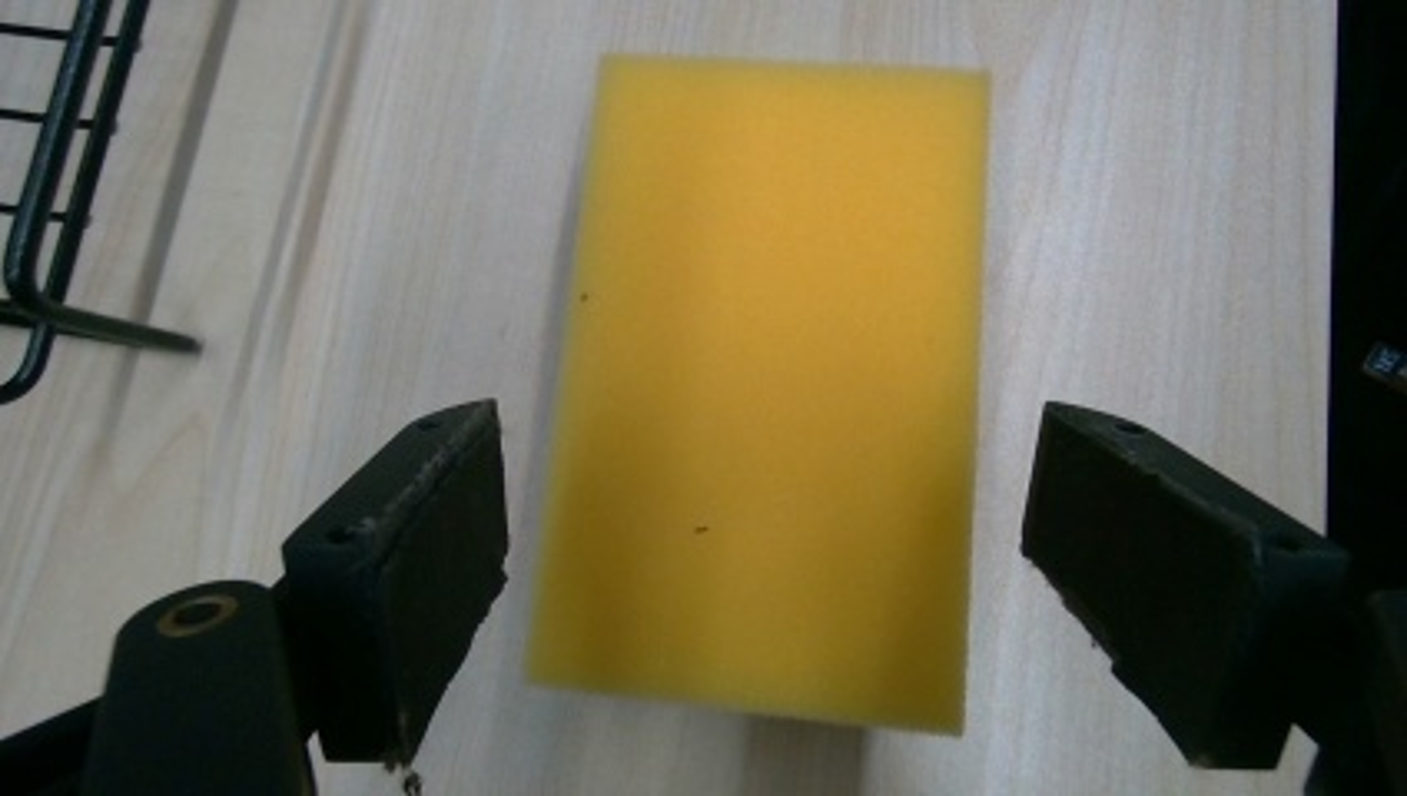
**Question:** the yellow sponge at (764,383), width
I need it in inches. Tell me briefly.
**Answer:** Around 2.7 inches, I'd say.

**Question:** How long do you think the yellow sponge at (764,383) is? I need it in inches. Tell me briefly.
**Answer:** Maybe 4.3 inches.

